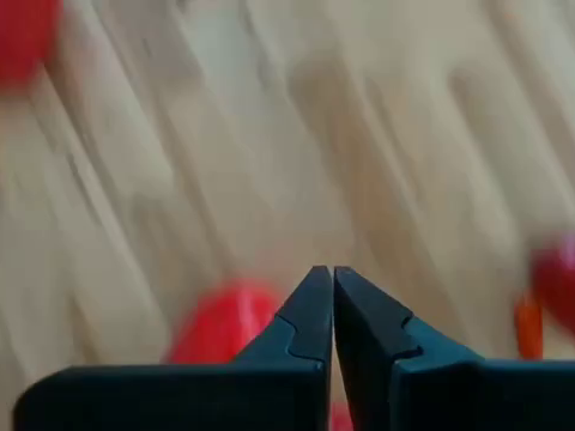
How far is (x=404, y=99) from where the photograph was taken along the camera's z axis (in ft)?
0.80

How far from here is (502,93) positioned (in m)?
0.24

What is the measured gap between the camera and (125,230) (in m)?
0.24

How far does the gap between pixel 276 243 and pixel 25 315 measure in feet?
0.53

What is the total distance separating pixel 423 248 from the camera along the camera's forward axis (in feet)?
0.79

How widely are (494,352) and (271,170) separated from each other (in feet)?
0.59

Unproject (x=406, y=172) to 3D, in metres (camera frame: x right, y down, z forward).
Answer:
(0.076, -0.027, 0.243)

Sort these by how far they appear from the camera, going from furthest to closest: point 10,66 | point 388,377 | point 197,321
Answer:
point 10,66 → point 197,321 → point 388,377

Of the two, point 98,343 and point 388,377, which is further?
point 98,343

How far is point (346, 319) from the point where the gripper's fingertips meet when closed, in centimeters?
2.5

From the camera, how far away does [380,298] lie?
8.2cm

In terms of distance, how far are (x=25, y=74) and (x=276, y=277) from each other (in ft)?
0.65

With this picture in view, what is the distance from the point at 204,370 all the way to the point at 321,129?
0.731 ft

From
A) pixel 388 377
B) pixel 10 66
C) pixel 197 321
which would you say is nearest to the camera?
pixel 388 377

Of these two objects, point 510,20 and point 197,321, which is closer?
point 197,321

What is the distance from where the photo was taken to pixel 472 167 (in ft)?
0.80

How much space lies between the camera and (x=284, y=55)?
24.7 centimetres

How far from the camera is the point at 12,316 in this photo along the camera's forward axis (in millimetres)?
245

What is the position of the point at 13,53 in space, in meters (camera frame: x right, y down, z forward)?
(-0.161, -0.096, 0.233)

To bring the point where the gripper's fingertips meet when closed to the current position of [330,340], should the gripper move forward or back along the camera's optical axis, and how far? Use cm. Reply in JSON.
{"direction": "back", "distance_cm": 4.3}

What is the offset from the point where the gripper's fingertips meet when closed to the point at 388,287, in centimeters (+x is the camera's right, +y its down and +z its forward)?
(4.9, 2.6, 13.2)

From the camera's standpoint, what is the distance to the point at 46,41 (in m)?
0.24

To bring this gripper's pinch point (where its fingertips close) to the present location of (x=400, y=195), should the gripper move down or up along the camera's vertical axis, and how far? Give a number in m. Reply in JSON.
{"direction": "up", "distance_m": 0.031}

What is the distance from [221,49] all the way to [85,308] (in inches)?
7.22

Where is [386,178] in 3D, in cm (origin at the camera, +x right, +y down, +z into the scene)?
(6.3, -2.3, 24.3)

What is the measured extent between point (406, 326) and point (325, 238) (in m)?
0.17

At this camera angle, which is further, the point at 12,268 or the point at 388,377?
the point at 12,268
